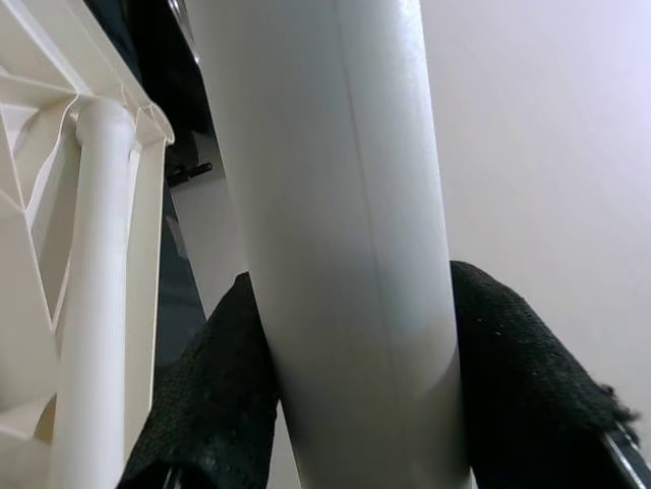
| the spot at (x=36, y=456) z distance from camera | 17.1 centimetres. |
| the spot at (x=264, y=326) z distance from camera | 7.1 centimetres. |
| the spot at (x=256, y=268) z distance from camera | 6.8 centimetres. |
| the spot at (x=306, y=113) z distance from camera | 5.9 centimetres. |
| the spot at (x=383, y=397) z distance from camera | 6.6 centimetres. |
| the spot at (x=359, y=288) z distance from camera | 6.2 centimetres. |
